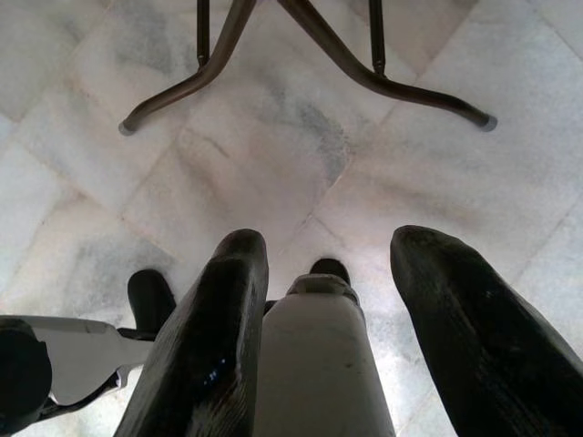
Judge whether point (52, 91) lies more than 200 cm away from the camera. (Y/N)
N
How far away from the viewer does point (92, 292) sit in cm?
In this image, the depth of point (92, 292) is roughly 65.3 cm.
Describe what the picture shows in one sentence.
Two dark gripper fingers point toward a pale, marbled tile floor, with brown curved metal furniture legs at the top and white and black robot-like parts at the bottom.
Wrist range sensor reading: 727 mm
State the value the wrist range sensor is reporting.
The wrist range sensor reads 727 mm.
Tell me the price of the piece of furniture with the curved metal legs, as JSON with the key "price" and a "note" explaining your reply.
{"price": null, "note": "The price can't be told from the photo."}
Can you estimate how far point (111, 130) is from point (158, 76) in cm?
The estimated distance from point (111, 130) to point (158, 76) is 13.2 cm.
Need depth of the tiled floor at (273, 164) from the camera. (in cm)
From the viewpoint of this photo, the tiled floor at (273, 164) is 64.3 cm away.
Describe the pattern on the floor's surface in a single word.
Marbled
